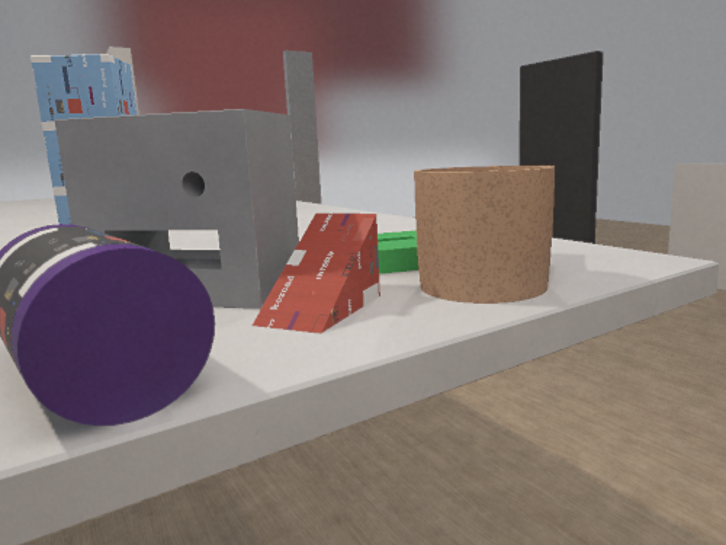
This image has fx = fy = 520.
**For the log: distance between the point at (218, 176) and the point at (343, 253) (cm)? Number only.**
10

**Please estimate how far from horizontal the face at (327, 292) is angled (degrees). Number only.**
36

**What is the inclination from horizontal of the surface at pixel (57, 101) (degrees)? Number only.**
90

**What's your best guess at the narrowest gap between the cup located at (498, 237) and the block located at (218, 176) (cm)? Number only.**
9

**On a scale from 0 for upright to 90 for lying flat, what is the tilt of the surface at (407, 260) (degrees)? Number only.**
0

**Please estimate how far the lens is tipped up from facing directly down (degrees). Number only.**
77

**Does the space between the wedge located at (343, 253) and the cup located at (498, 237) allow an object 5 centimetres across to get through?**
no

